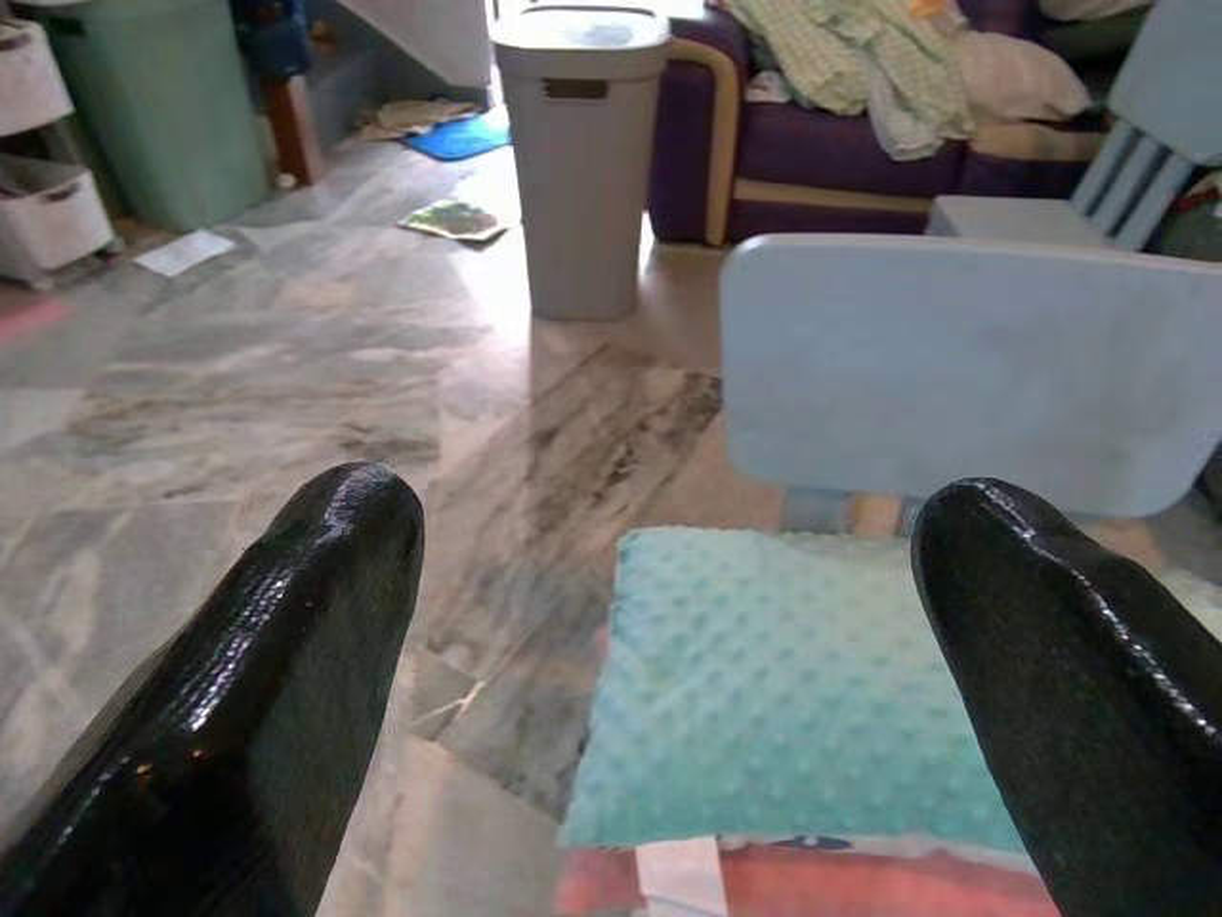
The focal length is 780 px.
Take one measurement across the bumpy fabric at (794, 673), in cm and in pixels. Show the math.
Real size ≈ 20.4 cm
Edge pixels: (792, 832), (797, 536)
Size in the image = √((797 - 792)² + (832 - 536)²) = 296 px
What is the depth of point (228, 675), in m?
0.062
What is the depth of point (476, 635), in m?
1.064
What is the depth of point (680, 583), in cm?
54.8
